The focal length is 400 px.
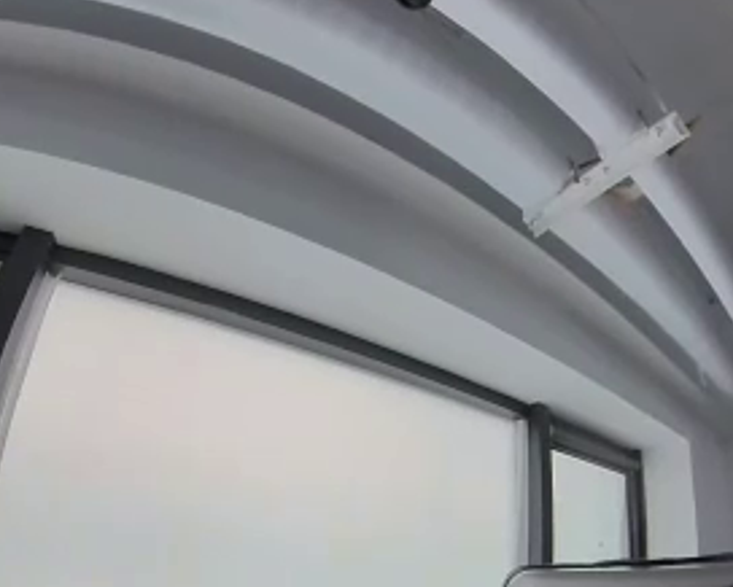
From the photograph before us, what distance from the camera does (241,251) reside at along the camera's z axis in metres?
0.863

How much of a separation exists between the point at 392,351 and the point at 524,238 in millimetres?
476

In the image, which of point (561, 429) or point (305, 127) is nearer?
point (305, 127)

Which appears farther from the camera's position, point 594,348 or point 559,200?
point 594,348

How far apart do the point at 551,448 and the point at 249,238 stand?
4.074 feet

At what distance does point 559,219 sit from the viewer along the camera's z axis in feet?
3.221

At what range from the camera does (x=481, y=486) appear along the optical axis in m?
1.225

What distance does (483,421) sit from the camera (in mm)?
1367

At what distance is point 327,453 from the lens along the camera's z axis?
3.243 feet

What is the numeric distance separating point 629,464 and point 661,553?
0.450 metres

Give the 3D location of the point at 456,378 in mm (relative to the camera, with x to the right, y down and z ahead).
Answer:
(290, 259, 1277)

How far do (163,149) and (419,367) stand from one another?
0.868 metres

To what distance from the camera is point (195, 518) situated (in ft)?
2.418

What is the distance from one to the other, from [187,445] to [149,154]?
1.996ft

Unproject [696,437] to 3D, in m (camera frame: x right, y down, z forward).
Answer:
(1.692, 0.588, 1.698)

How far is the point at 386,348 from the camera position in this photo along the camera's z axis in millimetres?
1172

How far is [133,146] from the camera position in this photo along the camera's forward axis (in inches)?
28.54

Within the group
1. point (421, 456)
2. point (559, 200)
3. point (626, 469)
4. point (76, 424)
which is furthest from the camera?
point (626, 469)

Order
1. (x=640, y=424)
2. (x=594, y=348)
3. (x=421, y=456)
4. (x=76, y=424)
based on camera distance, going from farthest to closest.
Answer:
(x=640, y=424) > (x=594, y=348) > (x=421, y=456) > (x=76, y=424)

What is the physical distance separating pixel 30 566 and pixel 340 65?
111.4cm

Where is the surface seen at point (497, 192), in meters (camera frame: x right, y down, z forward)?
(0.309, -0.250, 1.010)

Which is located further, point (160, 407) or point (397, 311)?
point (397, 311)

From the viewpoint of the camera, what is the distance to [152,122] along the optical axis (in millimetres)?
775
